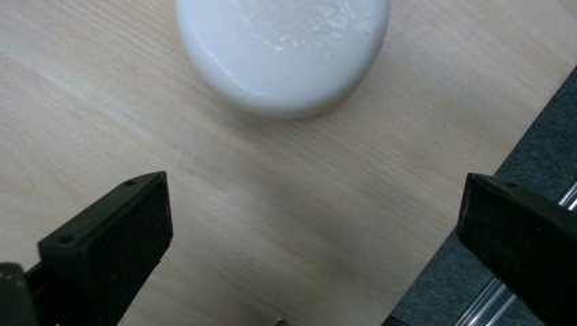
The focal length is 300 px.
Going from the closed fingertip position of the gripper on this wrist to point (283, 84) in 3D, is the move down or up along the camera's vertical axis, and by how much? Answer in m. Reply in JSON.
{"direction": "up", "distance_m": 0.028}

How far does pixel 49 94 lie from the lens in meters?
0.123

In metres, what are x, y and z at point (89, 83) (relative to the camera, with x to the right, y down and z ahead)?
(-0.082, -0.033, 0.122)

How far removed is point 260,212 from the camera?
4.98 inches

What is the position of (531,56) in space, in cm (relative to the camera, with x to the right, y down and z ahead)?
(9.4, -4.1, 11.3)

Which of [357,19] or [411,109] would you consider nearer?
[357,19]

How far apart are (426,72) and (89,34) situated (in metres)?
0.136

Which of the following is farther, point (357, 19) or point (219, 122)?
point (219, 122)

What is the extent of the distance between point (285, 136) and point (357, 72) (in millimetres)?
47

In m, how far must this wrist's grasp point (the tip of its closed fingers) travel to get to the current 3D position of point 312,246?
0.033

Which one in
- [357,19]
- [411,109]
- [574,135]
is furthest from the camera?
[574,135]

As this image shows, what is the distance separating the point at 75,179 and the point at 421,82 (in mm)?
150

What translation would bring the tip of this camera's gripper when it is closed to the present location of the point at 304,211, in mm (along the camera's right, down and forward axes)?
(-2, 14, 13)

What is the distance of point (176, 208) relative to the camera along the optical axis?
128 millimetres

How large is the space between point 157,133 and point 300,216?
69 mm

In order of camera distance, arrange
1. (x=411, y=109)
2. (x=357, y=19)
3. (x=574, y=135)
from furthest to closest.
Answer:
1. (x=574, y=135)
2. (x=411, y=109)
3. (x=357, y=19)

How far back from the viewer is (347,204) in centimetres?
12.4

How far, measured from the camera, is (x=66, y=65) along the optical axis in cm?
12.1

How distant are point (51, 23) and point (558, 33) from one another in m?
0.199

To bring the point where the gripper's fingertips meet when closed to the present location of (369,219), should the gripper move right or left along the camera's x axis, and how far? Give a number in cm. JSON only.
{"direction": "right", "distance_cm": 2.6}

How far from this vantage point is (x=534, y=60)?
0.113 m

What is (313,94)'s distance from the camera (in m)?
0.082

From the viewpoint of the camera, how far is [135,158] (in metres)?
0.125

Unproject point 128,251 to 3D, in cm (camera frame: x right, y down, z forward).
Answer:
(-3.6, 2.0, 6.7)

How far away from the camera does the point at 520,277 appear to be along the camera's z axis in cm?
6.7

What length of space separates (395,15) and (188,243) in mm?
127

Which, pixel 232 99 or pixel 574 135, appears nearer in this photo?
pixel 232 99
